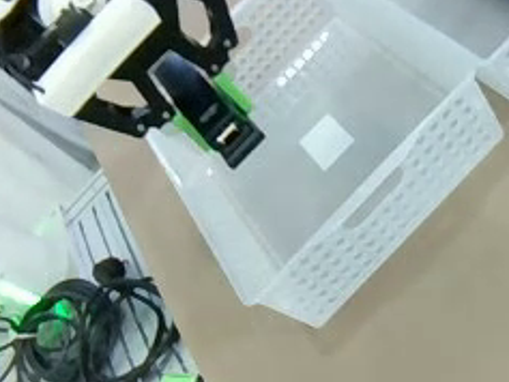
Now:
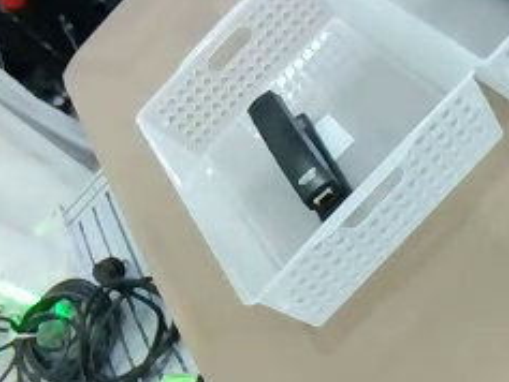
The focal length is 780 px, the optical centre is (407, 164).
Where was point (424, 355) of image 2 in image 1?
[424, 355]
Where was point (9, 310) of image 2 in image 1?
[9, 310]
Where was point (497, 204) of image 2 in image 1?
[498, 205]
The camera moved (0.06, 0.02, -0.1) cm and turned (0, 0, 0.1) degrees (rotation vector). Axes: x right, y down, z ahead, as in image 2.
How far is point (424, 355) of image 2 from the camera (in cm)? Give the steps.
In image 1: (424, 355)
Lens distortion: small
Without the rotation = (424, 355) rotated by (0, 0, -0.1) degrees = (424, 355)
Shift in x = 424 − 424 = 0 px, too small to triangulate
Depth by eye ≈ 48.9 cm
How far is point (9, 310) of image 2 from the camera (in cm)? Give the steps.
In image 1: (9, 310)
Lens distortion: too large to triangulate
Depth by eye ≈ 91.9 cm
